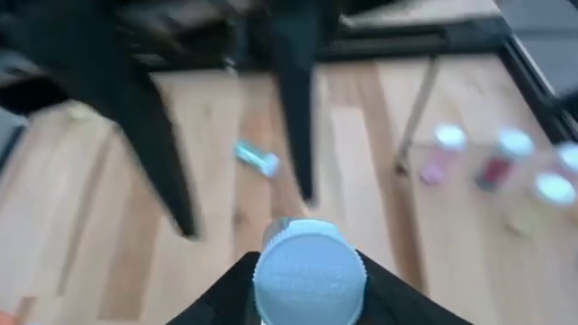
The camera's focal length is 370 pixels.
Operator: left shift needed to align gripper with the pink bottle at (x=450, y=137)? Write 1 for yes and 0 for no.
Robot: 0
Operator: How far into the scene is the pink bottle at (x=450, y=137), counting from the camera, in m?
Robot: about 0.336 meters
